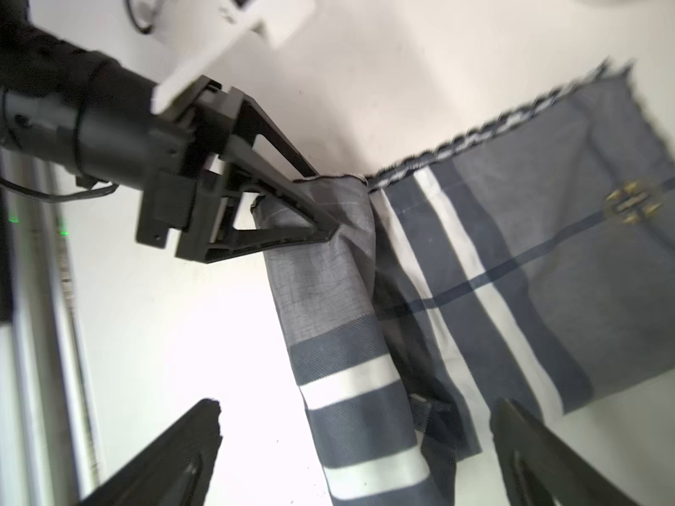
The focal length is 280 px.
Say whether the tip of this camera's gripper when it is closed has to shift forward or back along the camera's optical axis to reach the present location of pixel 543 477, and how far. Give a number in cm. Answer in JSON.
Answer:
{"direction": "back", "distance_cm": 3.0}

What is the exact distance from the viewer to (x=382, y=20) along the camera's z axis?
0.882 ft

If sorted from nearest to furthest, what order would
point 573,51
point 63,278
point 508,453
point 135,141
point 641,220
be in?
point 508,453, point 135,141, point 641,220, point 573,51, point 63,278

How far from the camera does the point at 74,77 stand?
12.4 centimetres

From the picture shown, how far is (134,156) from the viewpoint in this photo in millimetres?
135

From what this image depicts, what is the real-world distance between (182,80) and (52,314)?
0.26m

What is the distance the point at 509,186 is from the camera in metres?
0.22

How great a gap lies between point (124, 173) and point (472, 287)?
0.22 metres

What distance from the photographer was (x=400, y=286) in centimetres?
21.3

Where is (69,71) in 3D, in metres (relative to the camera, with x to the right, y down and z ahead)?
(-0.112, -0.071, 0.124)

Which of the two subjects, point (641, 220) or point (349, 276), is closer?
point (349, 276)

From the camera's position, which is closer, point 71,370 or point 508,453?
point 508,453

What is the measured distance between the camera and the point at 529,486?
0.07m

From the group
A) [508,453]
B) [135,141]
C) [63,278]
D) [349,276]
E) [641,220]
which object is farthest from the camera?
[63,278]

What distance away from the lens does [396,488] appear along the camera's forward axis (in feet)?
0.48

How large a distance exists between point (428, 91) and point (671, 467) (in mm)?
302

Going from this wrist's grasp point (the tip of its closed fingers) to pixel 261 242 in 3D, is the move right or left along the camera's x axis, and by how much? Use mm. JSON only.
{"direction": "left", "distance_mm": 49}

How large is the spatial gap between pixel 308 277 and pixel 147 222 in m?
0.09

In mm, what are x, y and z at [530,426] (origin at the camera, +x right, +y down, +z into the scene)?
(51, 43, 72)

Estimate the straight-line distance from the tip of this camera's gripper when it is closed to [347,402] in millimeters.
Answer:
66

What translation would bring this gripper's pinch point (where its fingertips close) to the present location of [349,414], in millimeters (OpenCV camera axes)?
(2, 32, 59)

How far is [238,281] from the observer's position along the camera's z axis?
0.24m

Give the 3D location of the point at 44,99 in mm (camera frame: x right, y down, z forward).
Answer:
(-121, -60, 124)

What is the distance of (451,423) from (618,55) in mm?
314

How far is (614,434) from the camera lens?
0.18m

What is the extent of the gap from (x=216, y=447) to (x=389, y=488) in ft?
0.32

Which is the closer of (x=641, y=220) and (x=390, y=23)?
(x=641, y=220)
